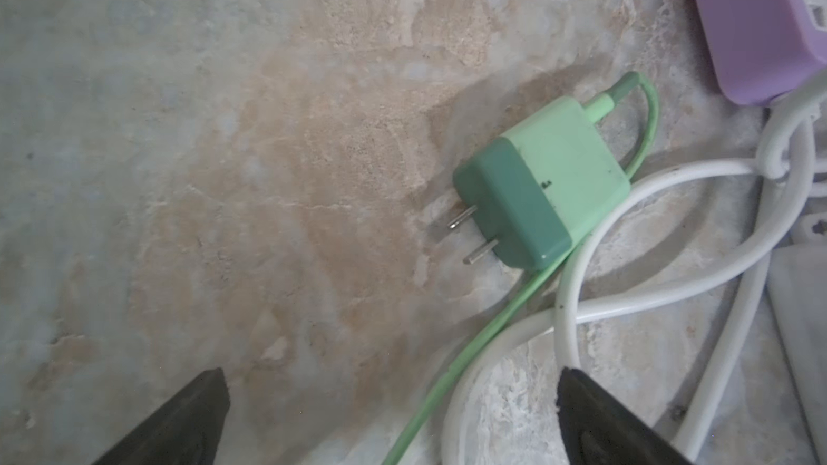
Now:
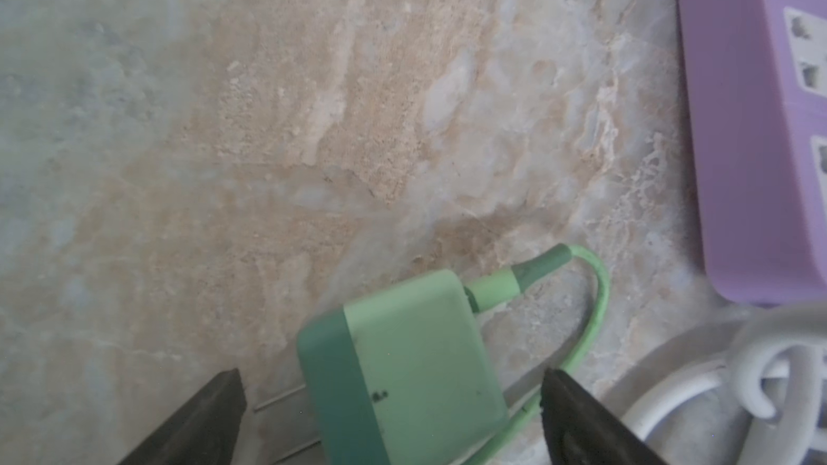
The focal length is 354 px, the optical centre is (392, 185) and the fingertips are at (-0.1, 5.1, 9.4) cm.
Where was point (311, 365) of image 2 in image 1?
[492, 174]
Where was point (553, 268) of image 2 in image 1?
[627, 90]
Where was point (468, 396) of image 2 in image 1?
[603, 174]
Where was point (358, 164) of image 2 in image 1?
[446, 40]
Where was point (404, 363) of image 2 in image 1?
[557, 160]
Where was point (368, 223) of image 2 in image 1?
[465, 86]
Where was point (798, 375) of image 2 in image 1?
[799, 144]
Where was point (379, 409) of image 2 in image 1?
[548, 193]
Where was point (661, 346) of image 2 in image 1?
[693, 148]
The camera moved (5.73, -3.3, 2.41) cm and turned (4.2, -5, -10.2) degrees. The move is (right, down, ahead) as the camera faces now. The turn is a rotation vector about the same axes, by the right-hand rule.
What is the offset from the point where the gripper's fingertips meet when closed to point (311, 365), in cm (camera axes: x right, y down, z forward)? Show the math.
Match in image 1: (492, 174)
Lens distortion: small
With the camera's turn undone = (492, 174) rotated by (-4.2, 5, 10.2) degrees = (524, 221)
Parallax in x = 524 - 311 = 213 px
Pixels from centre = 524 - 392 = 132 px
Depth = (focal length * move right - pixels from centre * move ahead) / parallax = (354 * 5.73 - 132 * 2.41) / 213 = (2028.42 - 318.12) / 213 = 1710.3 / 213 = 8.0 cm
Right of the camera ≈ -1.8 cm
Down from the camera ≈ 3.8 cm
Offset = (right, down, depth) - fingertips = (-1.8, 3.8, 8.0) - (-0.1, 5.1, 9.4) = (-1.7, -1.3, -1.4) cm
Between the fingers? maybe
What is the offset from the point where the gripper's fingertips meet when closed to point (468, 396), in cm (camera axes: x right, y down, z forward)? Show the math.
Match in image 1: (603, 174)
Lens distortion: small
With the camera's turn undone = (603, 174) rotated by (-4.2, 5, 10.2) degrees = (644, 243)
Parallax in x = 644 - 468 = 176 px
Pixels from centre = 644 - 392 = 252 px
Depth = (focal length * move right - pixels from centre * move ahead) / parallax = (354 * 5.73 - 252 * 2.41) / 176 = (2028.42 - 607.32) / 176 = 1421.1 / 176 = 8.1 cm
Right of the camera ≈ 1.7 cm
Down from the camera ≈ 4.5 cm
Offset = (right, down, depth) - fingertips = (1.7, 4.5, 8.1) - (-0.1, 5.1, 9.4) = (1.8, -0.6, -1.3) cm
Between the fingers? maybe
